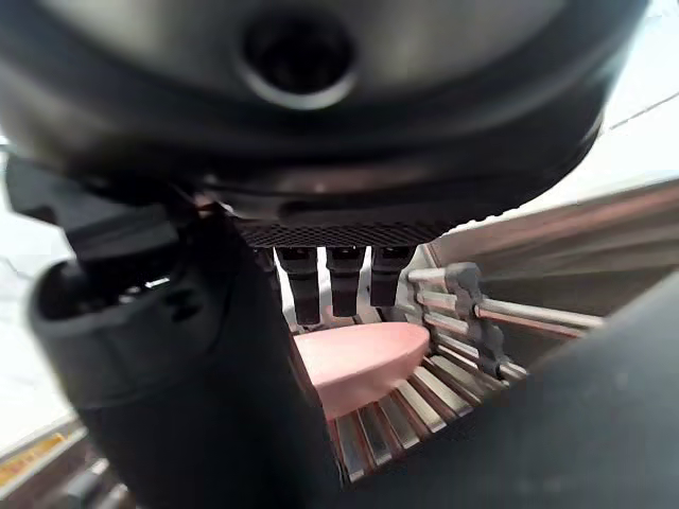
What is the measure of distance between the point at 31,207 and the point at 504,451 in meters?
0.082

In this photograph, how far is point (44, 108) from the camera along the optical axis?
4.4 centimetres

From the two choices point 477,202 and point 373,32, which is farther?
point 477,202

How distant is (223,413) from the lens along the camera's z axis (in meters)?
0.052

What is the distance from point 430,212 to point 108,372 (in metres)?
0.062

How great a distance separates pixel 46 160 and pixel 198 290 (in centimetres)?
3.1

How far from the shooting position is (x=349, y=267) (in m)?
0.149

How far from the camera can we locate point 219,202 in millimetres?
60

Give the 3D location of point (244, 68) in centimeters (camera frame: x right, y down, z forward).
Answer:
(-1.3, -2.7, 4.4)

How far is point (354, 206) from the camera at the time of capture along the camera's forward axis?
2.47 inches

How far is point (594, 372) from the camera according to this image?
0.052 metres

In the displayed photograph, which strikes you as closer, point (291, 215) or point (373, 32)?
point (373, 32)

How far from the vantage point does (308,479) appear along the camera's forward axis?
0.210ft

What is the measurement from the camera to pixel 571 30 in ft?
0.140

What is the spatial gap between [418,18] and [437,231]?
49 millimetres

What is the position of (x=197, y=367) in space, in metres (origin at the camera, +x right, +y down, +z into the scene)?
(-0.022, 0.016, 0.049)

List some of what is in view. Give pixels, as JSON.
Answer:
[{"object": "round pink plate", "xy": [355, 364]}]
